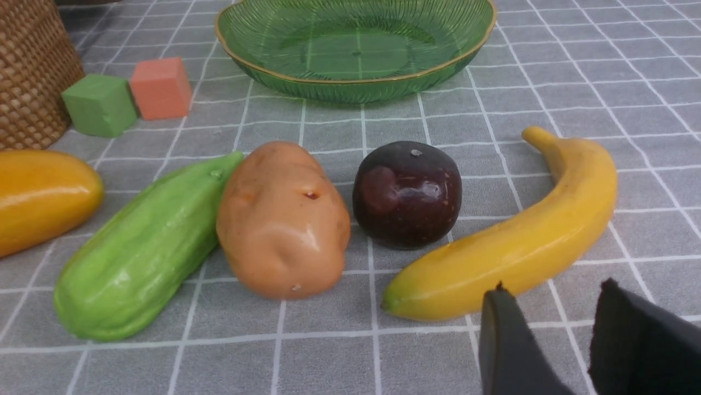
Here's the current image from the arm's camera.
How far from the banana seen at (x=520, y=242) is point (x=649, y=174)? Answer in centimetres. Roughly is fine. Just the number. -> 15
What is the direct line distance between point (x=67, y=222) and point (x=486, y=153)? Answer in centimetres. Roughly is fine. Just the number. -> 28
Distance of the banana seen at (x=520, y=242) from the lens? Answer in centimetres. Roughly is fine. Just the number. -> 25
Where along the depth axis is point (x=67, y=222), counting from the camera? Answer in centimetres. Roughly is fine. Just the number. -> 30
Please verify whether the lens is less than 20 centimetres from point (x=632, y=42). Answer yes or no. -> no
Tell which is farther away: point (x=31, y=235) or point (x=441, y=301). -> point (x=31, y=235)
